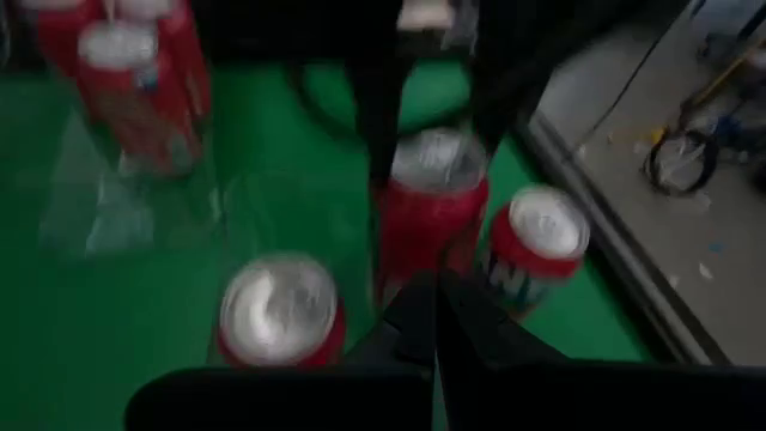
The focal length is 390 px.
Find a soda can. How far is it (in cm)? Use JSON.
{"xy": [539, 231], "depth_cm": 25.1}
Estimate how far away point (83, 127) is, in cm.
41.4
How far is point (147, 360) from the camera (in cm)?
28.6
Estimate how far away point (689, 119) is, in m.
2.209
